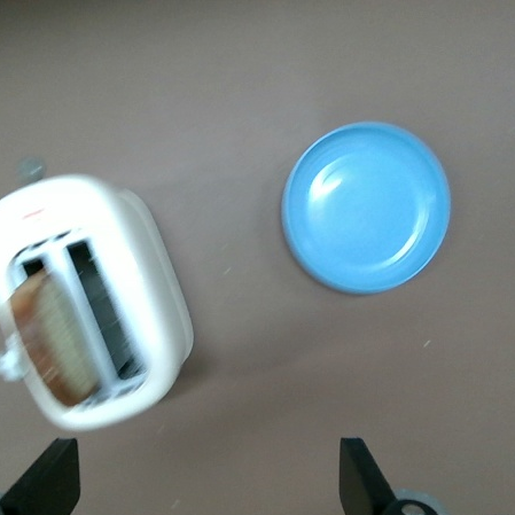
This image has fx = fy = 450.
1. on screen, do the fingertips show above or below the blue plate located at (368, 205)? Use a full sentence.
The fingertips appear below the blue plate located at (368, 205) in the image.
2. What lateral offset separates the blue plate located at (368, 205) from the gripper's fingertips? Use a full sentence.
To line the gripper up with the blue plate located at (368, 205), it needs to move 16.7 cm to the right.
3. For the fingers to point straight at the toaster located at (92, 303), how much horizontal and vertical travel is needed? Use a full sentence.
In its own frame, the gripper should go toward the toaster located at (92, 303) by 12.0 cm to the left and 2.1 cm up.
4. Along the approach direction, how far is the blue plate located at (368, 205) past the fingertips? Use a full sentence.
Along the gripper's pointing direction, the blue plate located at (368, 205) lies ahead of the fingertips by 38.7 cm.
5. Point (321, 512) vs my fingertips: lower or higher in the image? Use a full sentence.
Point (321, 512) is lower in the image.
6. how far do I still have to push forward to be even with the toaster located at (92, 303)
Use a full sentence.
Only counting the approach direction, the toaster located at (92, 303) is forward of the fingertip plane by 23.3 cm.
